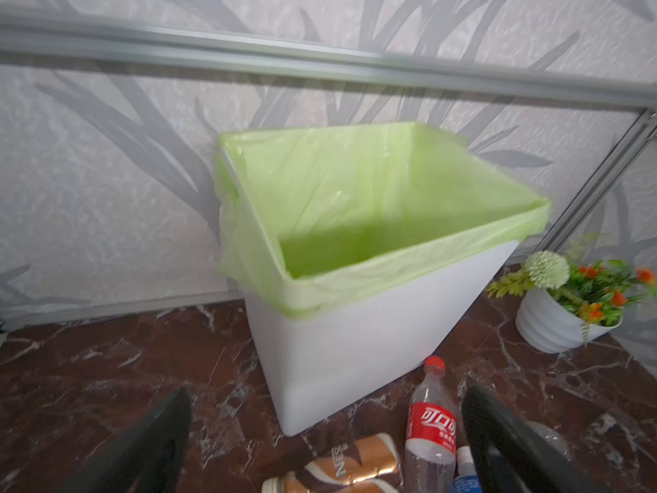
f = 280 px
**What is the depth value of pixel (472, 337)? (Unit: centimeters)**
around 53.9 cm

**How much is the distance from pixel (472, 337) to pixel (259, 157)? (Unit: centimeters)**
around 49.8 cm

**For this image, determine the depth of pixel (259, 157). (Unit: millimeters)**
around 309 mm

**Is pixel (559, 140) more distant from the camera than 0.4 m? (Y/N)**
Y

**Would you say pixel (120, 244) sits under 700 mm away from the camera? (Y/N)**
Y

